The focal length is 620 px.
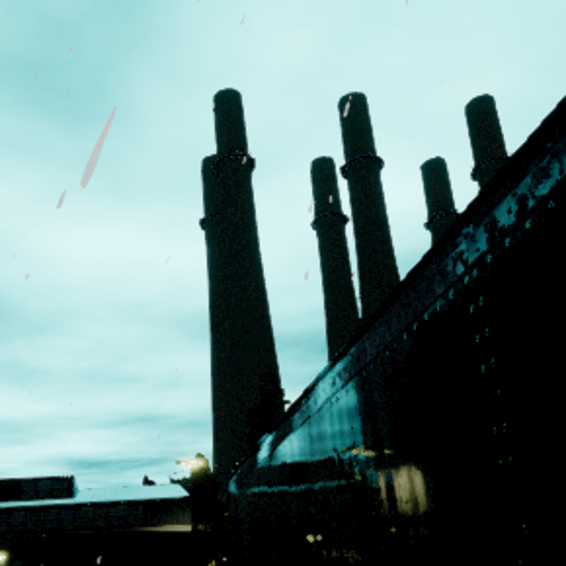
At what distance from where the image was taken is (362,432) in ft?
12.2

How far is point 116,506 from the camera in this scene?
46416 millimetres

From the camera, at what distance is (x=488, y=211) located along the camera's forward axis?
258cm

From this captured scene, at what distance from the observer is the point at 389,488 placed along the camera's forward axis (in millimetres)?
3296

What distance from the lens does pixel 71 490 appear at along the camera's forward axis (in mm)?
48814

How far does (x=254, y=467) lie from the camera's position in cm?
705
